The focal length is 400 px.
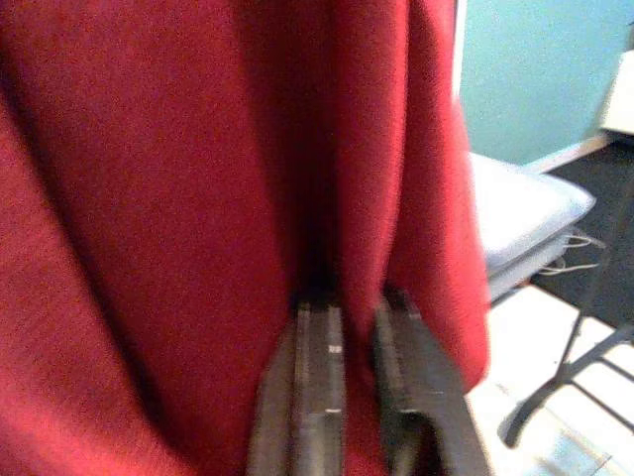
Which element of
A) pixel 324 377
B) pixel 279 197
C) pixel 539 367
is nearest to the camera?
pixel 324 377

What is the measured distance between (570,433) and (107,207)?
3.408ft

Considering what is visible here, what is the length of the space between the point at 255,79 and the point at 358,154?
3.0 cm

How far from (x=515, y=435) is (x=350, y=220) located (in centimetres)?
93.4

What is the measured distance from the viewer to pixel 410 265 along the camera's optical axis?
0.096m

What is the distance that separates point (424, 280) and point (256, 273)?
0.039m

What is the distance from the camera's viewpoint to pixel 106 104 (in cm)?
7.3

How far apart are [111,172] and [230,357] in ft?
0.148

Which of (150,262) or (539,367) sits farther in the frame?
(539,367)

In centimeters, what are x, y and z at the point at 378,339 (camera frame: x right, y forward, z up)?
(1.2, 7.4, -2.0)

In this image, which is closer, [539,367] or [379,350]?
[379,350]

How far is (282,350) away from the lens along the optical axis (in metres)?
0.074

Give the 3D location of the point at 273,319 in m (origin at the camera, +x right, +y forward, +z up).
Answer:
(-0.009, 0.088, -0.019)

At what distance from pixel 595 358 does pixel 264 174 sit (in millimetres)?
1001

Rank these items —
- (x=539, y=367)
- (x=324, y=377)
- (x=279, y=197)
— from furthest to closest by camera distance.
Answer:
1. (x=539, y=367)
2. (x=279, y=197)
3. (x=324, y=377)

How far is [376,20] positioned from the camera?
61 millimetres

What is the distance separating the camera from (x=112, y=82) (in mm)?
85

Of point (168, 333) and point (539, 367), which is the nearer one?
point (168, 333)

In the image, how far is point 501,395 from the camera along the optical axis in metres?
0.891

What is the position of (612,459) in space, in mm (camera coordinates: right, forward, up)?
(588, 791, -449)

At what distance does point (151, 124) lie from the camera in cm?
7.6

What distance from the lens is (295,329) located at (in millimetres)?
76

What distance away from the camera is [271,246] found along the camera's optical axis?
9.0cm
